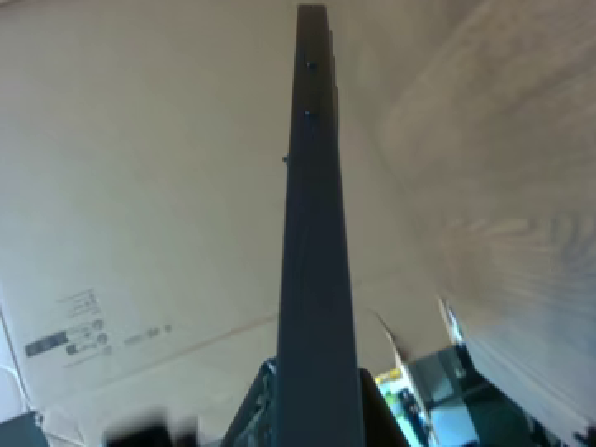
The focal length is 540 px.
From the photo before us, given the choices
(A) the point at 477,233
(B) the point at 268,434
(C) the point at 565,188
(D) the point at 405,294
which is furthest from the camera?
(D) the point at 405,294

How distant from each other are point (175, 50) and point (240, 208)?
0.977ft

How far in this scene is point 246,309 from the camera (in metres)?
0.917

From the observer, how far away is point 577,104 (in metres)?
0.293

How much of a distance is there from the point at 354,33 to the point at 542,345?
0.473 m

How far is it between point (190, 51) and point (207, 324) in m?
0.467

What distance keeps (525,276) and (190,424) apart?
0.653 m

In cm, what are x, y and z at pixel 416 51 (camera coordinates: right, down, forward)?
(11.8, -17.0, 51.6)

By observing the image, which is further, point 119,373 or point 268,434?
point 119,373

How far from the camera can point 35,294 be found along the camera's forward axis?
0.930 meters

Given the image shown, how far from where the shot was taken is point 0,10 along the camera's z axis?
3.089ft

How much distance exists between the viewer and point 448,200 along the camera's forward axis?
0.620 metres

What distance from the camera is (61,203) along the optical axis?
36.76 inches

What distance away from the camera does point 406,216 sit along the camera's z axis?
0.890 m

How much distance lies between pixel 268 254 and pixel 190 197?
16.5 cm

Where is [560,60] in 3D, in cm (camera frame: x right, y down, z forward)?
(15.0, -9.3, 29.2)

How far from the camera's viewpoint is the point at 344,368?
0.234 feet

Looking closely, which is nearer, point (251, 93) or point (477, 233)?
point (477, 233)

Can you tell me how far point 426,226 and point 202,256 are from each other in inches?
15.01

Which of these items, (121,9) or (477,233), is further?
(121,9)

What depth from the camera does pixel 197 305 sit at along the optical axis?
3.022ft

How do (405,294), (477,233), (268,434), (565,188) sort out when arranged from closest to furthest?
(268,434), (565,188), (477,233), (405,294)

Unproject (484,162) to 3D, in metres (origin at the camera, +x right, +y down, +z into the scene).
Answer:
(0.166, -0.054, 0.463)
